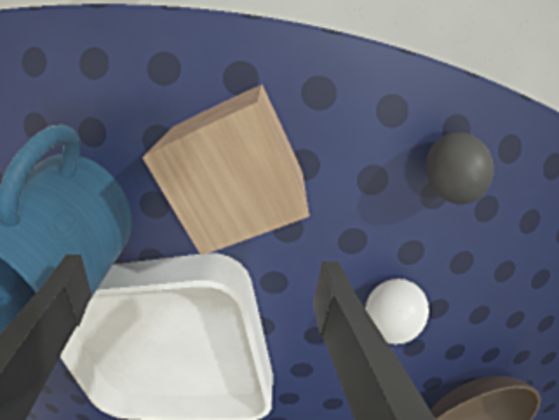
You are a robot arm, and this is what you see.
<question>Please compute the straight-line distance between the spot at pixel (x=343, y=203) and the block near (x=230, y=173). Report lengths in mm. Digits only.</question>
<answer>91</answer>
<question>Can you tell me whether the tray near (x=175, y=342) or the bowl near (x=484, y=413) is closer to the camera?</question>
<answer>tray</answer>
<question>The ball near (x=460, y=168) — depth? Report lengths in mm. Digits only.</question>
<answer>179</answer>
<question>Of the spot at pixel (x=387, y=96) and the mug near (x=28, y=239), which is a longer way from the camera?</question>
<answer>spot at pixel (x=387, y=96)</answer>
<question>Estimate how far from the lens the spot at pixel (x=411, y=325) is. Report lengths in mm. Digits only.</question>
<answer>219</answer>
<question>Compared with the spot at pixel (x=525, y=415), is the block near (x=230, y=173) closer to the camera?</question>
<answer>yes</answer>
<question>Answer this for the image: the spot at pixel (x=343, y=203) closer to the camera than the spot at pixel (x=439, y=406)?</question>
<answer>yes</answer>
<question>Give me the range from the camera to the spot at pixel (x=150, y=340). Report lengths in mm. Digits only.</question>
<answer>280</answer>
